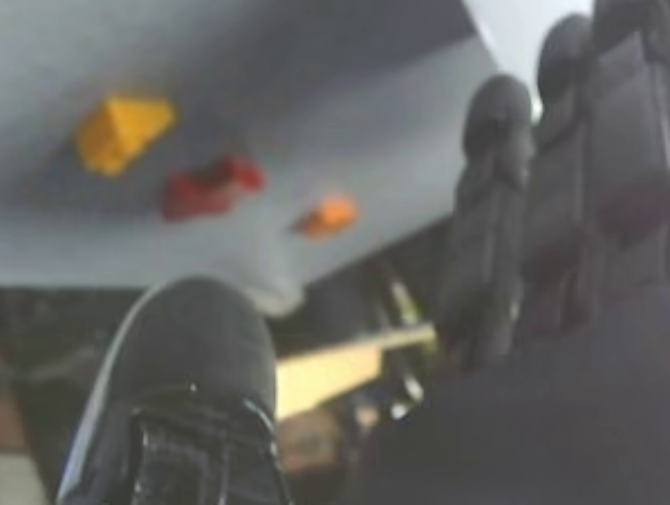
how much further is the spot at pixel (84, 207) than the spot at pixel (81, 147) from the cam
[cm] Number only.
8.9
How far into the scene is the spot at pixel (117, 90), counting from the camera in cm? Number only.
35.0
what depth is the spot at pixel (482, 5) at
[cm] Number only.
24.2
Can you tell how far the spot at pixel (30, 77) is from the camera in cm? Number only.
31.9
